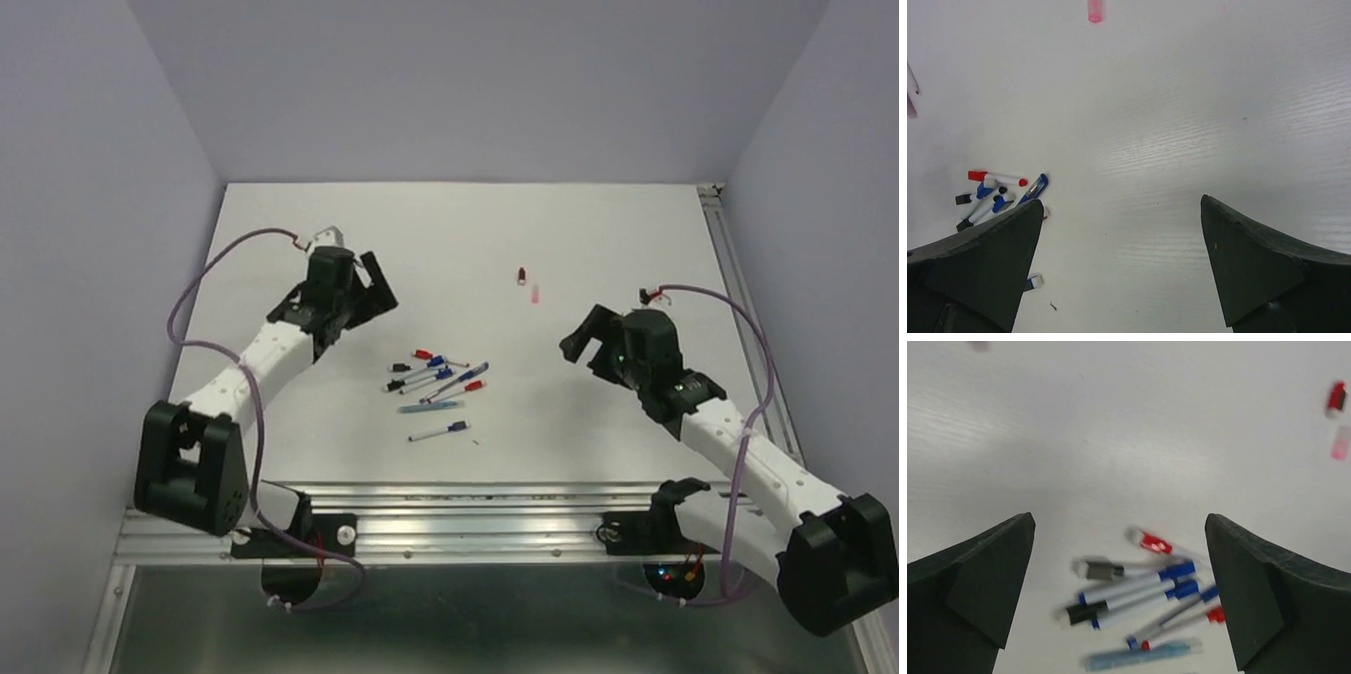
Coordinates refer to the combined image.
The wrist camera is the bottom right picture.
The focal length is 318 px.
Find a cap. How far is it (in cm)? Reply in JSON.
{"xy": [1336, 398], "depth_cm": 35.3}
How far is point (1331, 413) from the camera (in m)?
0.362
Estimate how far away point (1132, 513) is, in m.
0.278
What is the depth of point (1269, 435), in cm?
33.0
